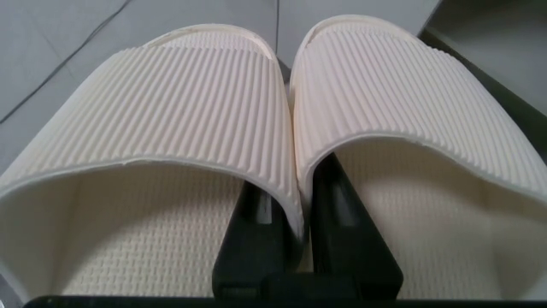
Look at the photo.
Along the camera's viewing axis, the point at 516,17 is 38.0 centimetres out.
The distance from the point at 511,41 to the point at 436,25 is 9.8 centimetres.
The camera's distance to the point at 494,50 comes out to 38.0 centimetres.
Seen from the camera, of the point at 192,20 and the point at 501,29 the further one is the point at 192,20.
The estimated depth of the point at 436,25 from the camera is 40.6 centimetres.
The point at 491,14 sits 39.7 centimetres from the camera.
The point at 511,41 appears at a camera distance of 38.2 centimetres.
